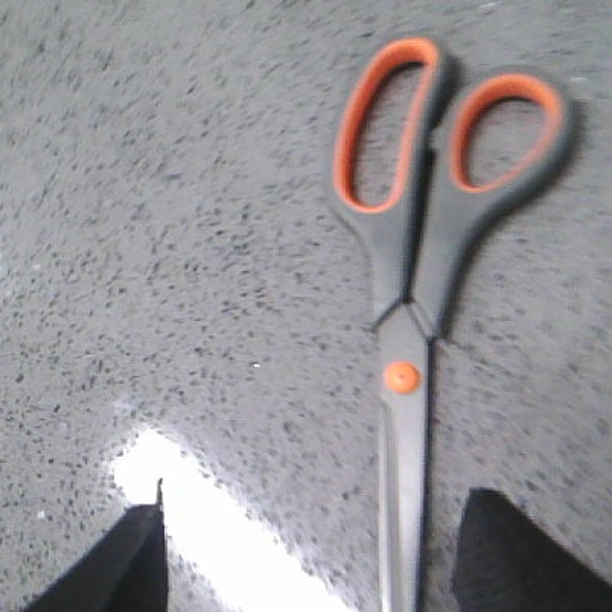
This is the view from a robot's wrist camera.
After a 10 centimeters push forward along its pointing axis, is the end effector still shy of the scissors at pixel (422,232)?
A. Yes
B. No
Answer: A
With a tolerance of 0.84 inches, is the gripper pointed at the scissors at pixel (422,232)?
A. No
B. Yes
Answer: A
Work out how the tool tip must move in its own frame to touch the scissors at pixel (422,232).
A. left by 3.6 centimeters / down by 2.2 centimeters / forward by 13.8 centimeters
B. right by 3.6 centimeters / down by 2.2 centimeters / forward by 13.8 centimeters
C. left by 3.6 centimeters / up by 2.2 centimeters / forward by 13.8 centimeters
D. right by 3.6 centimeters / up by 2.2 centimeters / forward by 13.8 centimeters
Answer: D
